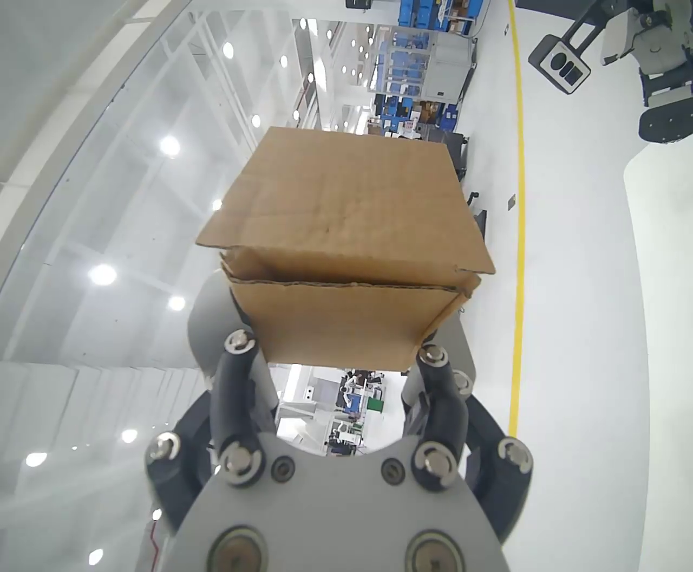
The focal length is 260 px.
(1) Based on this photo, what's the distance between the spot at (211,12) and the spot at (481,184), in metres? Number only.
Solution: 8.518
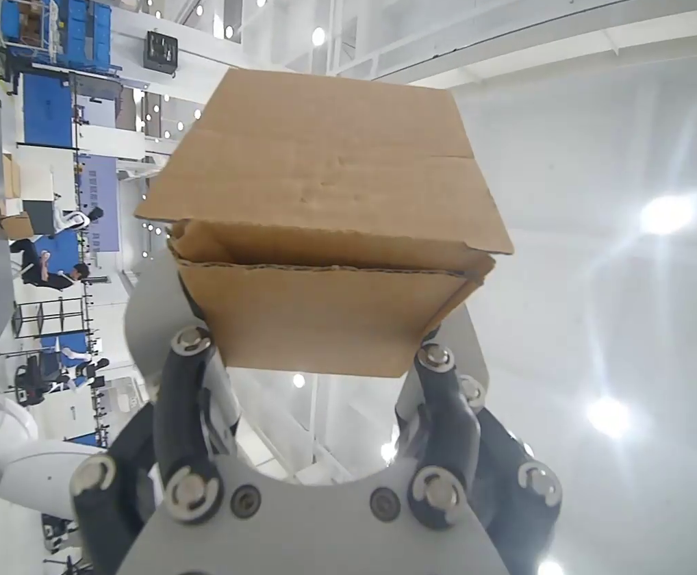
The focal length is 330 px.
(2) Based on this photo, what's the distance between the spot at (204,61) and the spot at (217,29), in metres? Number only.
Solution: 1.257
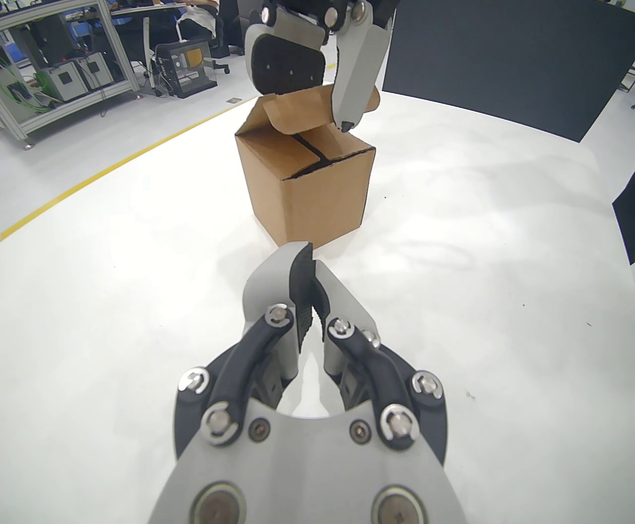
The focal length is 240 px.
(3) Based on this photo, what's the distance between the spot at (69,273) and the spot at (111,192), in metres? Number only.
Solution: 0.127
